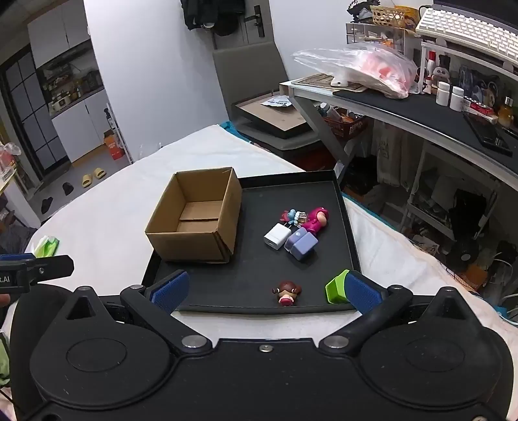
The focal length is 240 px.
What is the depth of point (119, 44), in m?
1.176
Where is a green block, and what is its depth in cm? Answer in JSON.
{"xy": [337, 287], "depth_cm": 35.6}
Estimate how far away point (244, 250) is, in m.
0.501
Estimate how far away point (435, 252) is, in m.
0.656
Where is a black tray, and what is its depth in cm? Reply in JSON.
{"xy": [253, 278], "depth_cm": 44.9}
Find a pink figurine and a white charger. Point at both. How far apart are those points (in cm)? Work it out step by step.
Pink figurine: pixel (317, 219), depth ≈ 49.6 cm
White charger: pixel (276, 235), depth ≈ 49.4 cm
Difference in the image plane ≈ 9.3 cm
Depth difference = 49.6 − 49.4 = 0.2 cm
Straight-line distance = √(difference in the image plane² + depth difference²) = √(9.3² + 0.2²) = 9.3 cm
